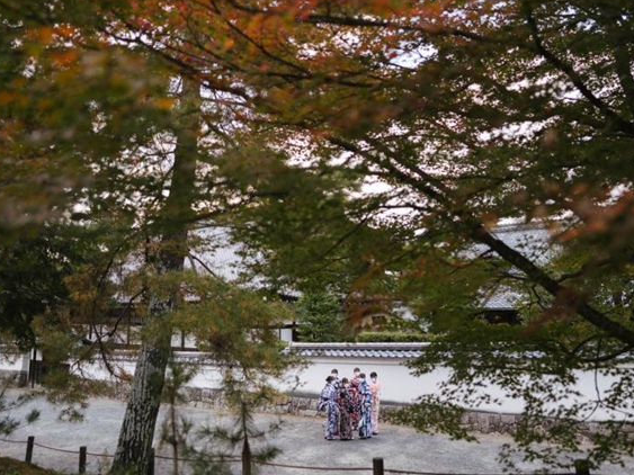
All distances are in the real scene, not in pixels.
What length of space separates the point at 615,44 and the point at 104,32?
2388 mm

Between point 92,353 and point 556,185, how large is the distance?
6902mm

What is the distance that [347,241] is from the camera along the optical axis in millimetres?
3431

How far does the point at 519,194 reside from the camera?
9.65 feet

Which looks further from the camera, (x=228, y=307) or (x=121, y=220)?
(x=228, y=307)

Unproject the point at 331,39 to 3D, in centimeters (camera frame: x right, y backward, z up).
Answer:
(8, -336, 107)

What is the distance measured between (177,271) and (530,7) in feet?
16.9

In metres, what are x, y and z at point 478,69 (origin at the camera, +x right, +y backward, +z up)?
(0.84, -3.23, 0.88)

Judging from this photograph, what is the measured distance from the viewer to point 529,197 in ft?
9.30

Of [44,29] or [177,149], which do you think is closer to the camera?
[44,29]

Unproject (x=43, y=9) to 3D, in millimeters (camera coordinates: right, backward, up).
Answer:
(-1077, -2468, 898)

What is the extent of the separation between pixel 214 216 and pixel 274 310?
409cm

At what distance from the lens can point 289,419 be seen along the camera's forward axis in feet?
49.4

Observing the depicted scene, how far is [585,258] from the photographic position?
407 centimetres

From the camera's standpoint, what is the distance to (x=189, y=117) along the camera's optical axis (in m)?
3.45

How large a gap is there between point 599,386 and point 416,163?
925cm

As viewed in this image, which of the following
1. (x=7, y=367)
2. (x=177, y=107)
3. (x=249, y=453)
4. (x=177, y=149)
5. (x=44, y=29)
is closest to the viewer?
(x=44, y=29)

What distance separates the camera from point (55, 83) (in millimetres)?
2321

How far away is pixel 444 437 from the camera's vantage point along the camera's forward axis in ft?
40.6

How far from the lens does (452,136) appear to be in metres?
3.35

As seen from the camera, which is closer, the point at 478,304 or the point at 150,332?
the point at 478,304

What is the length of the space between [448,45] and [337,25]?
618 millimetres

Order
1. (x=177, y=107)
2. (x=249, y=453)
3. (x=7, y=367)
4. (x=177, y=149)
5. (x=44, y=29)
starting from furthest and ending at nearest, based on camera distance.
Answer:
(x=7, y=367)
(x=249, y=453)
(x=177, y=107)
(x=177, y=149)
(x=44, y=29)
